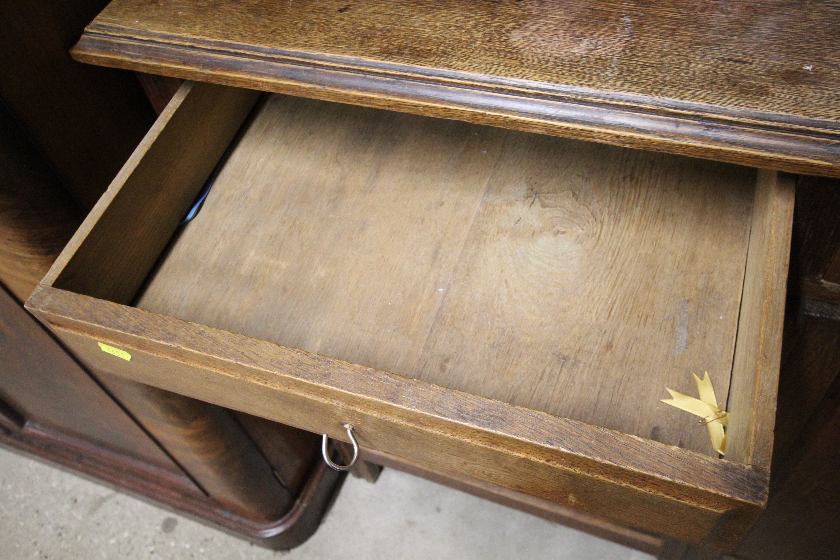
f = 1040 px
From the camera, how far is the yellow ribbon at (704, 411)? [metres]
0.710
Less than 1 m from the camera: is that where the open drawer at (450, 300) is?
yep
Work out how far the drawer front at (422, 422) is from the camera's viewpoint. [metres]
0.676
Compute the depth of the spot at pixel (449, 66) in camera coordinates. [metres]
0.722
The yellow ribbon at (704, 411) from the drawer front at (422, 422), distance? [metres]
0.195
Does the spot at pixel (483, 383) fall at a range of less than 1 m from the camera?
yep
Based on this photo, what's the distance between the open drawer at (450, 300) and the spot at pixel (483, 383)? [metres]
0.077
From where this photo was taken, how far away is the spot at pixel (186, 55)? [metres]
0.778
